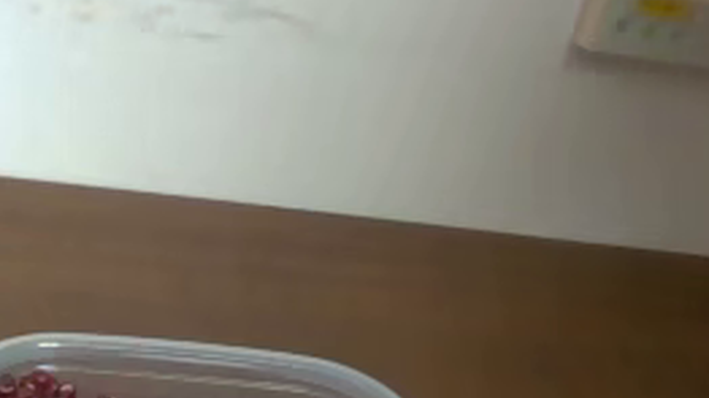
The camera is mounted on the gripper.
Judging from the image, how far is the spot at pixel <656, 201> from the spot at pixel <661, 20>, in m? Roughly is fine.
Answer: approximately 0.14 m
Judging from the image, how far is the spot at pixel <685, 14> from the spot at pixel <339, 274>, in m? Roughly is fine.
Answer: approximately 0.31 m
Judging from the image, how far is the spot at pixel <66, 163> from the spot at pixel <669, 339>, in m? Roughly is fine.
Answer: approximately 0.42 m
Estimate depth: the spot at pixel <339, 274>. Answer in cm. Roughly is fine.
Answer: approximately 57 cm
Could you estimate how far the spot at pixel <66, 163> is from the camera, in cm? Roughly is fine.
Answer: approximately 60 cm
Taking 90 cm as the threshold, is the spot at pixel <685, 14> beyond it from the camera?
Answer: nope
